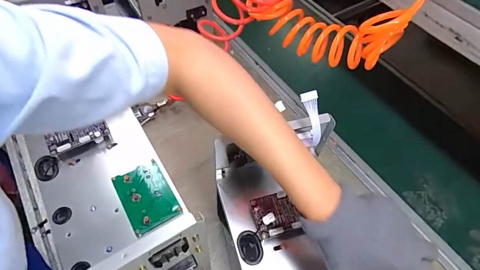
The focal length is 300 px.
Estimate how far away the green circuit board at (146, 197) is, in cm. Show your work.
Opposite edges: (132, 170), (160, 225)
Real size ≈ 9.4 cm
Apparent size = √((160 - 132)² + (225 - 170)²) = 62 px
Depth = focal length · real size / apparent size = 300 · 9.4 / 62 = 45.5 cm
